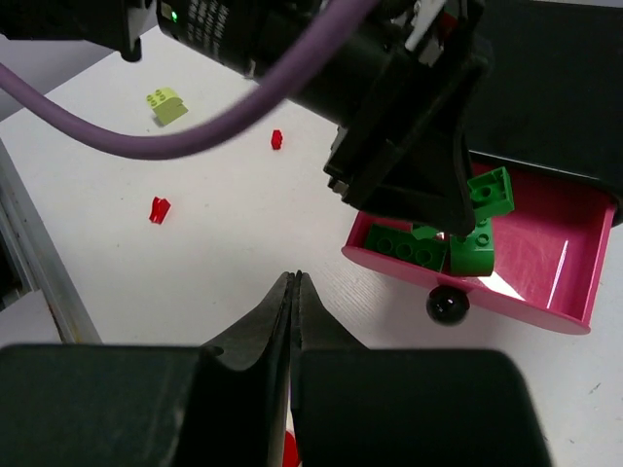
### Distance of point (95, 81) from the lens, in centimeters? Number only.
70.5

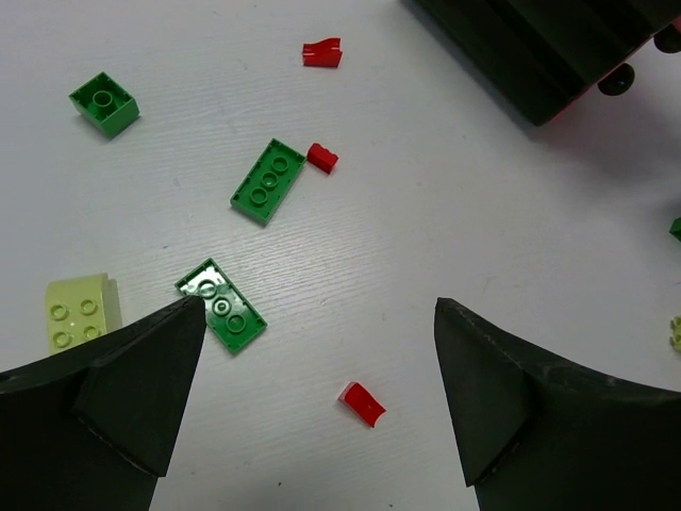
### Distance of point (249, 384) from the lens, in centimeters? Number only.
29.4

